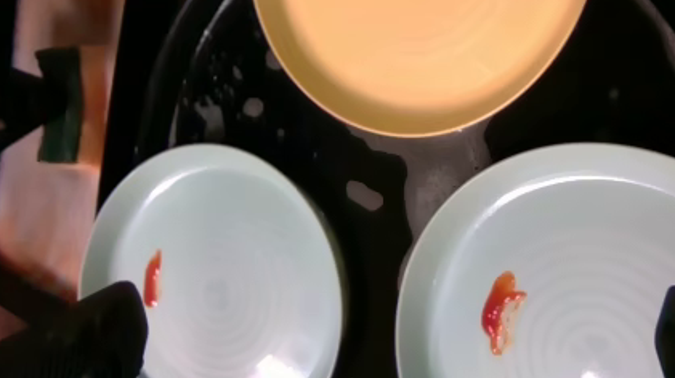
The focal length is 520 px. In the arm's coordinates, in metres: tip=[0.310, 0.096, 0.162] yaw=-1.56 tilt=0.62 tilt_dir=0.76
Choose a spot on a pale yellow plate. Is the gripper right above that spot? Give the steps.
Pale yellow plate: pixel (411, 48)
Going straight down, the gripper lands at: (547, 221)
Gap right in the picture ≈ -0.068 m
Gap up in the picture ≈ 0.084 m
Picture right, in the arm's axes = (cos(yaw), sin(yaw)) = (cos(-1.56), sin(-1.56)) = (0.011, -1.000)
Picture up, in the arm's axes = (-sin(yaw), cos(yaw)) = (1.000, 0.011)
Move = gap right * picture right + gap up * picture up = -0.068 * (0.011, -1.000) + 0.084 * (1.000, 0.011) = (0.083, 0.069) m
Target = tip + move = (0.310, 0.096) + (0.083, 0.069) = (0.393, 0.165) m
Distance to move = sqrt(0.083^2 + 0.069^2) = 0.108 m
Lined up (within 0.02 m)? 0.108 >= 0.02, so no
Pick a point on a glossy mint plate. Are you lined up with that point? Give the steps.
Glossy mint plate: pixel (611, 223)
Going straight down, the gripper lands at: (547, 221)
Gap right in the picture ≈ 0.028 m
Gap up in the picture ≈ 0.002 m
Picture right, in the arm's axes = (cos(yaw), sin(yaw)) = (cos(-1.56), sin(-1.56)) = (0.011, -1.000)
Picture up, in the arm's axes = (-sin(yaw), cos(yaw)) = (1.000, 0.011)
Move = gap right * picture right + gap up * picture up = 0.028 * (0.011, -1.000) + 0.002 * (1.000, 0.011) = (0.002, -0.028) m
Target = tip + move = (0.310, 0.096) + (0.002, -0.028) = (0.312, 0.068) m
Distance to move = sqrt(0.002^2 + (-0.028)^2) = 0.028 m
Lined up (within 0.02 m)? 0.028 >= 0.02, so no
